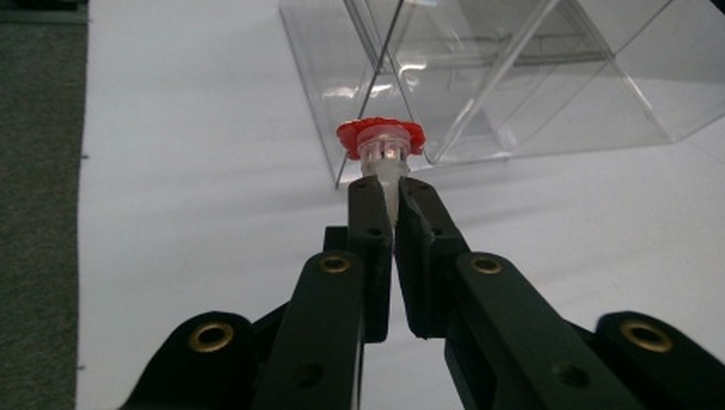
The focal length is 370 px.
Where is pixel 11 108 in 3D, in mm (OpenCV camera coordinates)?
(-868, -240, 911)

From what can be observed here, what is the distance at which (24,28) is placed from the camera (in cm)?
102.0

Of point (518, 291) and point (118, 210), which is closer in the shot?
point (518, 291)

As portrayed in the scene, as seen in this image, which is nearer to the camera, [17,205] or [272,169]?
[272,169]

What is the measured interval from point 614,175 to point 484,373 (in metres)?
0.338

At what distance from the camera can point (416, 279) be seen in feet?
0.280

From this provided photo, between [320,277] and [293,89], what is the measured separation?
0.251 m

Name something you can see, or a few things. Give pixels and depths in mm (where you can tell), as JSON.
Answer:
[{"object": "red ridged cap", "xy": [351, 137], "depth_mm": 134}, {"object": "box", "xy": [513, 77]}]

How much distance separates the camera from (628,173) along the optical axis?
0.336m

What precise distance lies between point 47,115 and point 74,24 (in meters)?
0.329

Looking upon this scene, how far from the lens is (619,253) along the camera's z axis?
11.49 inches

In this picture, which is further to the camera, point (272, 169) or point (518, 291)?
point (272, 169)

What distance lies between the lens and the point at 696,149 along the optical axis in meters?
0.378

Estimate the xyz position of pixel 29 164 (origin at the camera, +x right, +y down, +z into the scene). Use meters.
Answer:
(-0.775, -0.095, 0.857)

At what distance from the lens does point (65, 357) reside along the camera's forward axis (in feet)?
2.325

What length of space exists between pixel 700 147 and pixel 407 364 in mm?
392

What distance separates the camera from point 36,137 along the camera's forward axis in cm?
89.0

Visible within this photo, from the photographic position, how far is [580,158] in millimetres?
330
